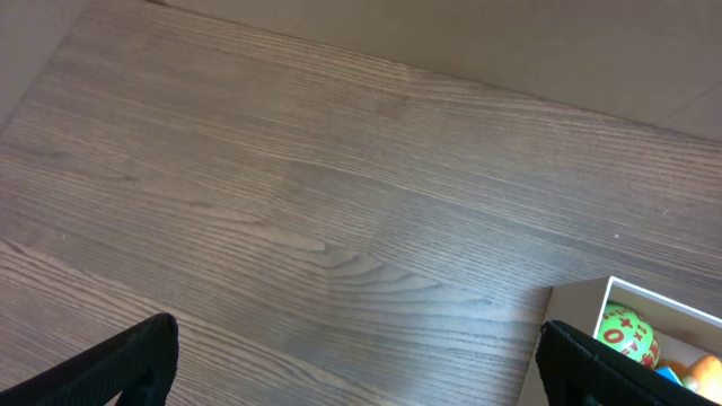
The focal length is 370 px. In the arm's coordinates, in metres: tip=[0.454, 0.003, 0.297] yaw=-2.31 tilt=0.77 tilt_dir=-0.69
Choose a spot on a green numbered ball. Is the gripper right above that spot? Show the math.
Green numbered ball: pixel (625, 334)
Going straight down, the gripper lands at: (373, 326)
Gap right in the image ≈ 0.214 m
Gap up in the image ≈ -0.005 m
Image right, in the arm's axes = (cos(yaw), sin(yaw)) = (cos(-2.31), sin(-2.31)) = (-0.674, -0.739)
Image up, in the arm's axes = (-sin(yaw), cos(yaw)) = (0.739, -0.674)
Move = gap right × image right + gap up × image up = 0.214 × (-0.674, -0.739) + (-0.005) × (0.739, -0.674) = (-0.148, -0.155) m
New position = tip + move = (0.454, 0.003) + (-0.148, -0.155) = (0.306, -0.152) m
Distance to move = √((-0.148)² + (-0.155)²) = 0.214 m
Lined up (within 0.02 m)? 0.214 ≥ 0.02, so no
